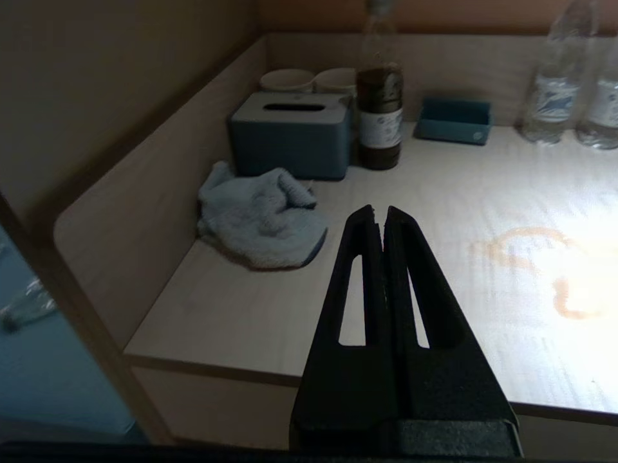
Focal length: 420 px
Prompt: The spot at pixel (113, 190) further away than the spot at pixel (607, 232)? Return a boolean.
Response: False

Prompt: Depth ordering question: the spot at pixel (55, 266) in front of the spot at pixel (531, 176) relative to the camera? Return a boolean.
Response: True

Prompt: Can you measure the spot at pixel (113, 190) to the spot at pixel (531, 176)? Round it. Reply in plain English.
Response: About 53 cm.

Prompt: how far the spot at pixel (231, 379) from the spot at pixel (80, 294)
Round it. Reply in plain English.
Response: About 15 cm.

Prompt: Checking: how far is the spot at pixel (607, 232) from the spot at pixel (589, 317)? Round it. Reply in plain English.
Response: Best guess: 15 cm.

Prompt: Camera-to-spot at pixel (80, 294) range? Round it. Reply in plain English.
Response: Roughly 35 cm from the viewpoint.

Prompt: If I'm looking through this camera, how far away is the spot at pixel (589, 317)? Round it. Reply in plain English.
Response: Depth: 38 cm.

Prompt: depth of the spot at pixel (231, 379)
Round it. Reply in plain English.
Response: Estimated at 39 cm.

